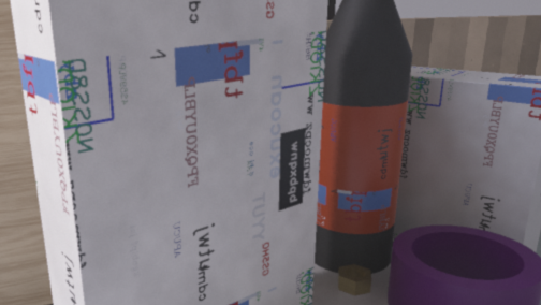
[request] At what distance from the camera does the nut at [354, 279] appear? Round it. Say it as you would aloud.
[reply] forty-five centimetres
[request] Judging by depth only, is the box at [171, 129] nearer to the viewer than the spot at [453, 218]? (yes/no)
[reply] yes
[request] Depth difference? the spot at [225, 267] vs. the spot at [90, 59]. Round it. Say it as you would aloud.
[reply] ten centimetres
[request] Which has more distance from the camera: the spot at [468, 158] or the spot at [279, 93]?
[reply] the spot at [468, 158]
[request] What's the camera depth reading for the bottle at [363, 109]? Round it. Say it as you would aloud.
[reply] forty-four centimetres
[request] I'd like the distance from the camera to the spot at [174, 272]. Round it. Say it as you would aloud.
[reply] thirty-two centimetres
